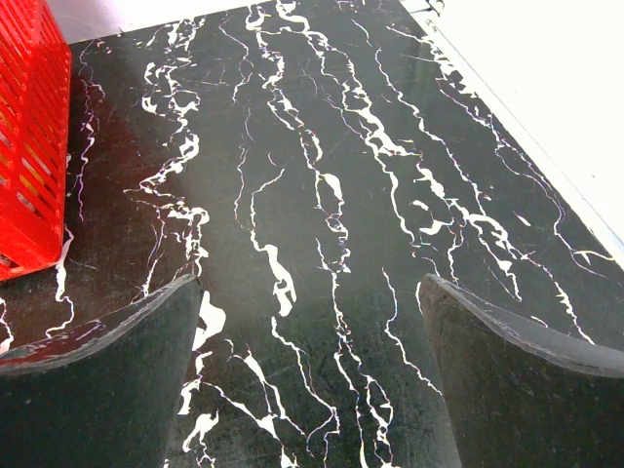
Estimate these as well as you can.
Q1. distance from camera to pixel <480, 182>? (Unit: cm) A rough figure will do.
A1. ~28 cm

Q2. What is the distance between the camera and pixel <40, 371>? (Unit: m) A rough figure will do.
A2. ~0.06 m

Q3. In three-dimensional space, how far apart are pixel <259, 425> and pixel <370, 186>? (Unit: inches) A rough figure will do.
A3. ~7 in

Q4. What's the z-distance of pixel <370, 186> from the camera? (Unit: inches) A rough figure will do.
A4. ~11 in

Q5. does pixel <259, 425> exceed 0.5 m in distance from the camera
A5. No

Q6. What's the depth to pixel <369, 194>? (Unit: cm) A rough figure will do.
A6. ~28 cm

